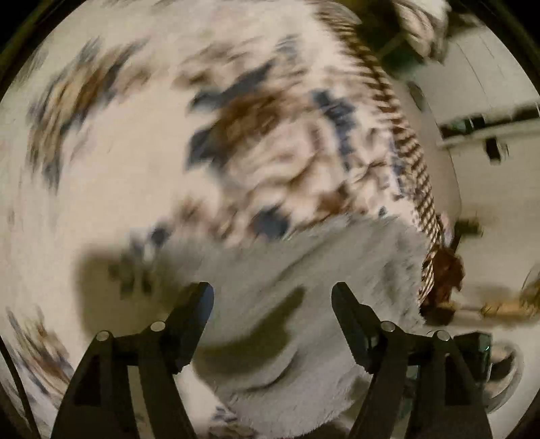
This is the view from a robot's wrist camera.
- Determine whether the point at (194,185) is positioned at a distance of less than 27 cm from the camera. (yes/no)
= Yes
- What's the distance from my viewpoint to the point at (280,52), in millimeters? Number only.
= 240
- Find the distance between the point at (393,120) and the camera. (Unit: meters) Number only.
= 0.331
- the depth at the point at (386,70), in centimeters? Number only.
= 125.4
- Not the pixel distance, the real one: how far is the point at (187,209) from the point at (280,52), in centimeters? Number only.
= 28.0
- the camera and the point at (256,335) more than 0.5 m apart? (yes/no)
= No
